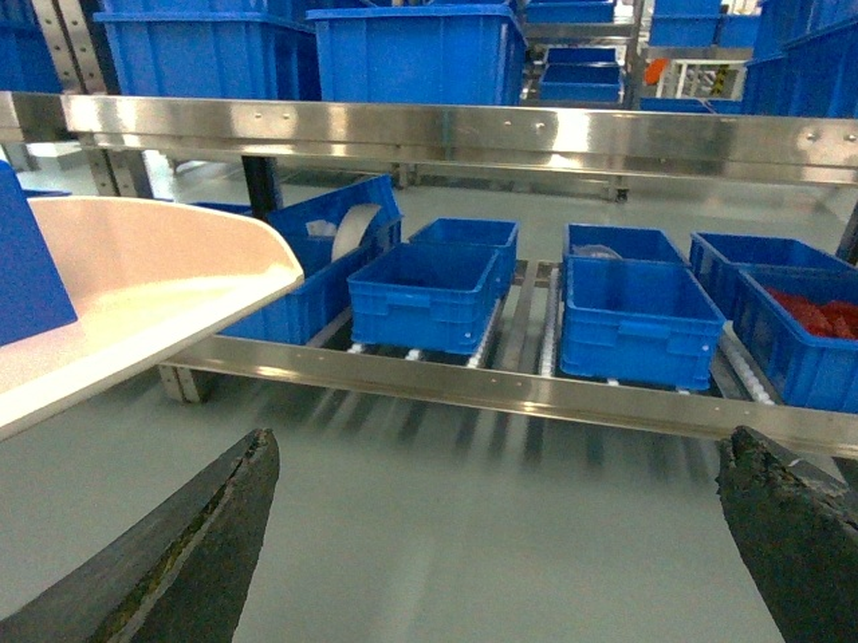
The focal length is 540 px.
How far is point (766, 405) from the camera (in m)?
1.100
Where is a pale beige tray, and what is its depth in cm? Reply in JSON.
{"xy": [158, 275], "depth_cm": 30.5}
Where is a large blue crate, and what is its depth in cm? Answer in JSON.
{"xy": [641, 322], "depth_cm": 113.2}
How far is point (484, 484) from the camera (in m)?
1.360
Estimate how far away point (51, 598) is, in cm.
6.2
